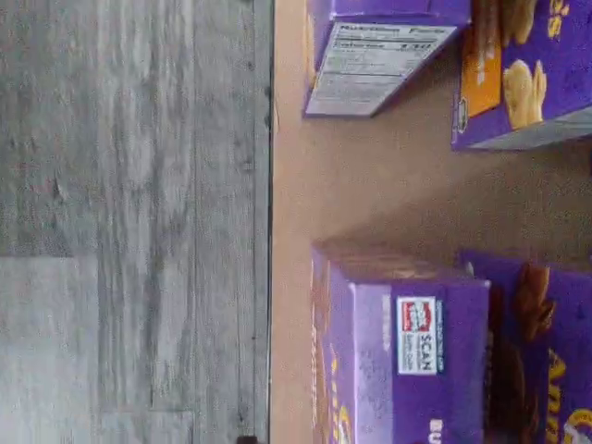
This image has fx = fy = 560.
Question: Determine whether the spot at pixel (70, 400) is positioned at a distance of less than 100 centimetres from the camera. Answer yes or no.
Answer: Yes

Question: In terms of distance to the camera, which is greater: the spot at pixel (314, 282) or the spot at pixel (414, 173)?
Answer: The spot at pixel (414, 173)

Question: Depth of the spot at pixel (185, 79) from the viewer?
Answer: Approx. 44.2 centimetres

Question: From where this photo was taken, how far away is the spot at pixel (470, 188)?
Answer: Approx. 38.5 centimetres

Question: Work out whether the spot at pixel (382, 49) or the spot at pixel (546, 333) is the more distant one.
Answer: The spot at pixel (546, 333)

